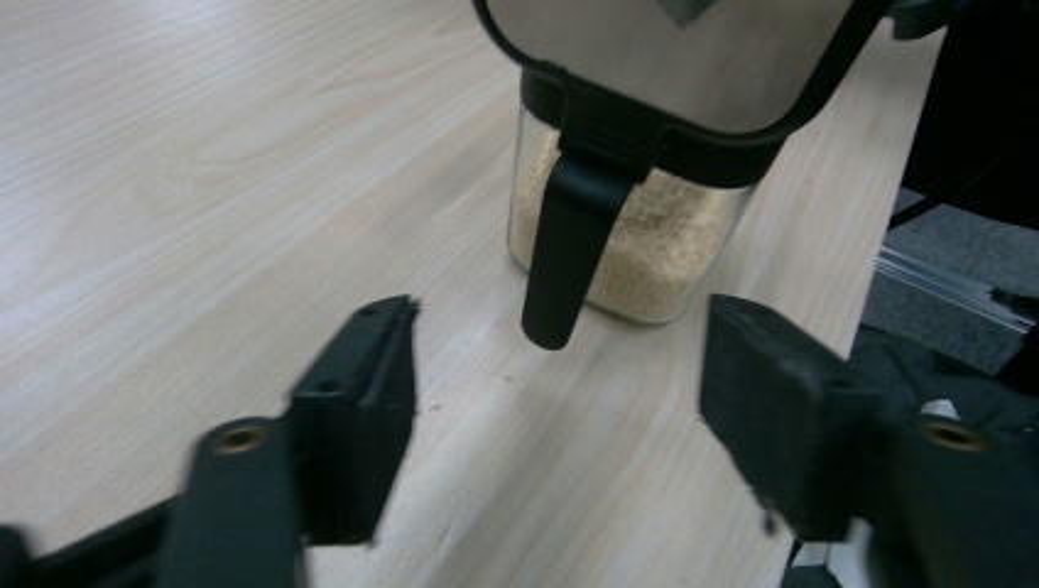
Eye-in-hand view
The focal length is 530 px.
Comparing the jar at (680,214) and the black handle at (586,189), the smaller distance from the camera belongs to the black handle.
